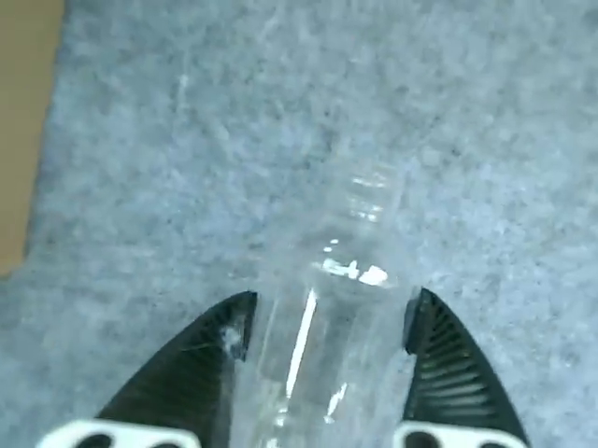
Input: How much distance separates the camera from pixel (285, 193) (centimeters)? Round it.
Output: About 13 cm from the camera.
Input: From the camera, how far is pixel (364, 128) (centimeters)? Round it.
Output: Roughly 12 cm.
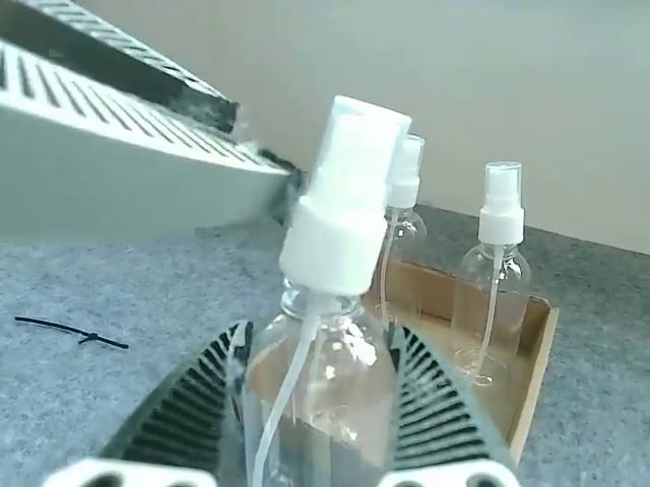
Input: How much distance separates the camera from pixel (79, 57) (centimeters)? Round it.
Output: About 10 cm from the camera.
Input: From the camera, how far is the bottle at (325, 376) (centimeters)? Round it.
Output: Roughly 11 cm.
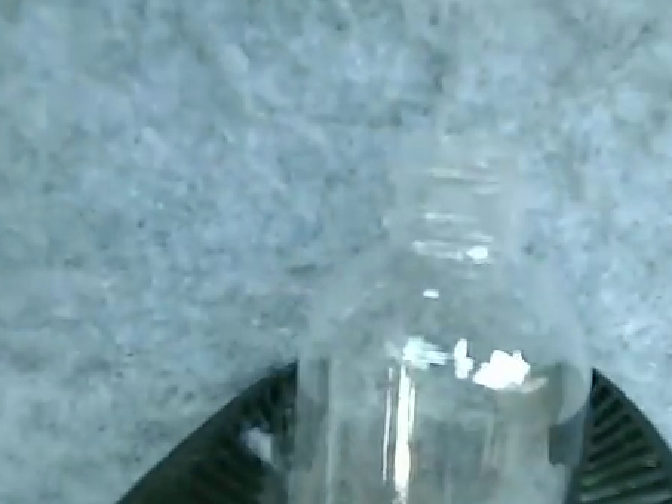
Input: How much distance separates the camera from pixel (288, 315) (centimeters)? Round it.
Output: About 12 cm from the camera.
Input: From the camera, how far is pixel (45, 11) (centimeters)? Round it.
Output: Roughly 10 cm.
